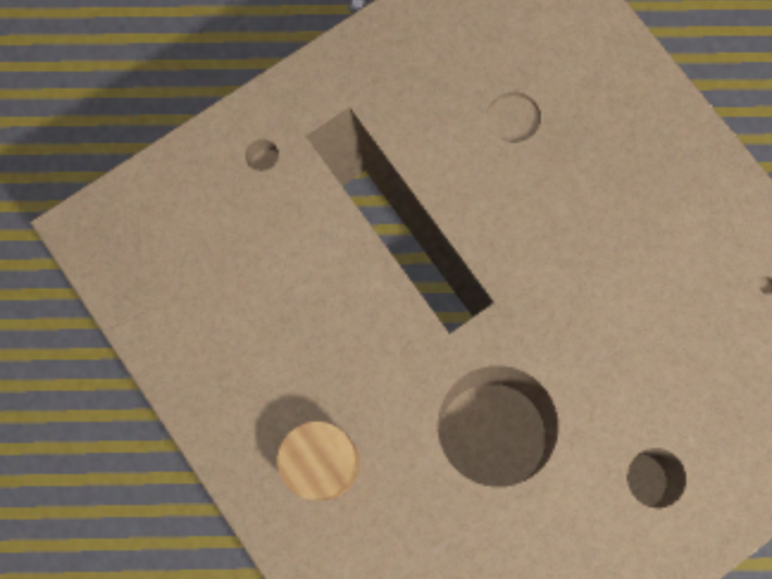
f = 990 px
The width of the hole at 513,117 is 1.6 cm.
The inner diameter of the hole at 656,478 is 1.6 cm.
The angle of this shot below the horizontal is 77°.
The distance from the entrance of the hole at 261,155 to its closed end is 0.8 cm.
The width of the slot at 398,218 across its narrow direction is 1.6 cm.
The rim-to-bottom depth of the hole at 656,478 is 2.6 cm.
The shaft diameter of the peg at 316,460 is 2.0 cm.
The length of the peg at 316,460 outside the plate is 1.4 cm.
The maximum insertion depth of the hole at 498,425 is 4.0 cm.
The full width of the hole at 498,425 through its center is 3.3 cm.
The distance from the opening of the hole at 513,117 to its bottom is 0.3 cm.
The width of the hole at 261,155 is 1.0 cm.
